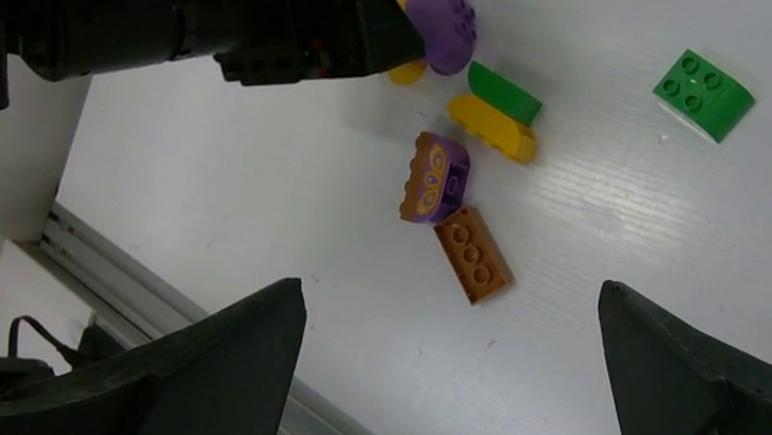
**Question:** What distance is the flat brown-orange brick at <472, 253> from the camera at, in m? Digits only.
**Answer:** 0.397

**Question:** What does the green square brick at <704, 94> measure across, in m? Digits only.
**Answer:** 0.032

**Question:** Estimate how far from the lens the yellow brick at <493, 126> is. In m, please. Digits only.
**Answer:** 0.371

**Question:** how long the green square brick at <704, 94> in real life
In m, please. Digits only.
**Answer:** 0.050

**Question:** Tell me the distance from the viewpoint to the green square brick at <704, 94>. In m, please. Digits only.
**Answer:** 0.327

